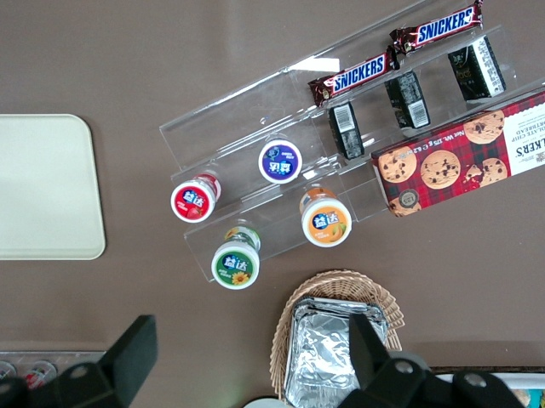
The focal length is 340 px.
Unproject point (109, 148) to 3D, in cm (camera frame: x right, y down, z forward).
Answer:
(-28.3, -9.0, 57.0)

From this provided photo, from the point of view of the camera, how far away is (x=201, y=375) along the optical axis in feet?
2.150

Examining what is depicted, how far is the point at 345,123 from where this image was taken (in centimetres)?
44.2

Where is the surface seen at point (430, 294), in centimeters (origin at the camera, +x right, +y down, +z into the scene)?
(28.0, 17.1, 62.3)

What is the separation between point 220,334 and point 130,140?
386 mm

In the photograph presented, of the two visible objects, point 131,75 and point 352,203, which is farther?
point 131,75

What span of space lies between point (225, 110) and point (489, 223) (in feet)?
1.616

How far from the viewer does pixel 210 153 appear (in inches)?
22.11

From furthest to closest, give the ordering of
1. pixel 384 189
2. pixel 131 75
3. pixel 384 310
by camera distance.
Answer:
1. pixel 384 310
2. pixel 131 75
3. pixel 384 189

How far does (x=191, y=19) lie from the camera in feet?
1.735

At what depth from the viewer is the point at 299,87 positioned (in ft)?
1.776

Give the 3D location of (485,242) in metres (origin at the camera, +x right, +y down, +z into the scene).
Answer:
(0.367, 0.073, 0.600)

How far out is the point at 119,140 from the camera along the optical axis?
0.567m

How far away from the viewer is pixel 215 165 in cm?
56.6

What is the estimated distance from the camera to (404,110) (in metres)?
0.448

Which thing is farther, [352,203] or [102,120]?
[102,120]

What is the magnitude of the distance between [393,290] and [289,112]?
370mm

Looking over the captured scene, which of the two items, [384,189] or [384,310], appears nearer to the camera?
[384,189]

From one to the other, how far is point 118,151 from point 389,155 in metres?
0.435

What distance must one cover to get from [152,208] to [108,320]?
0.783 feet

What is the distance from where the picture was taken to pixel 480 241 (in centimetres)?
60.0

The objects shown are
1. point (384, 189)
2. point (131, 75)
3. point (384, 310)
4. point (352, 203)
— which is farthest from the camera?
point (384, 310)

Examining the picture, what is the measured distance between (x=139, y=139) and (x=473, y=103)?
51.2cm
